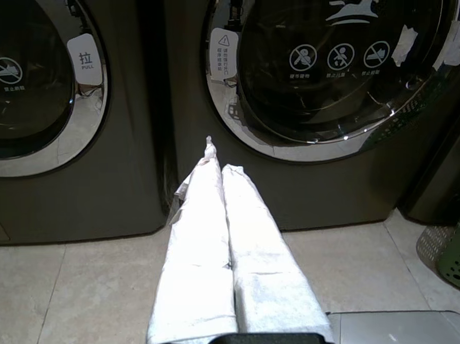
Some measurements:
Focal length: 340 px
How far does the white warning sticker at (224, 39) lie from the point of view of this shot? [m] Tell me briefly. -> The range from the camera to the white warning sticker at (224, 39) is 0.631 meters.
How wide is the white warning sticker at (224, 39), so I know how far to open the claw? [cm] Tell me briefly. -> The width of the white warning sticker at (224, 39) is 5.1 centimeters.
